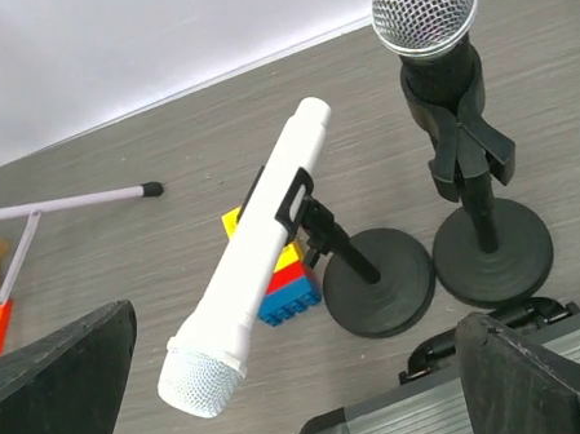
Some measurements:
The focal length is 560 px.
Is the white microphone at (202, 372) found to the left or right of the black round-based holder at (491, 246) in this wrist-cam image? Answer in JSON.
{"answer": "left"}
To reach the white microphone in this image, which way should the black round-based holder at (491, 246) go vertically? Answer in JSON.
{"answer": "down"}
Thinking about the white microphone, would the black round-based holder at (491, 246) need to go farther away from the camera or closer to the camera to end up in the same spot? Answer in JSON.
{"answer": "closer"}
